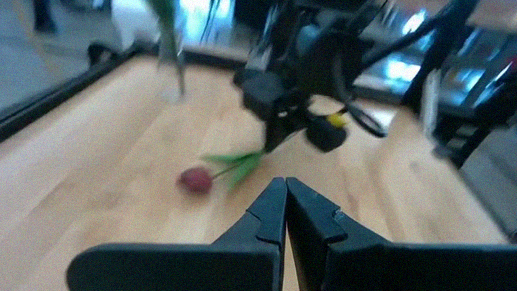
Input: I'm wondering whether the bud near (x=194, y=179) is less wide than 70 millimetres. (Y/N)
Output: Y
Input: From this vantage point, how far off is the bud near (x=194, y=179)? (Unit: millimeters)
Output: 345 millimetres
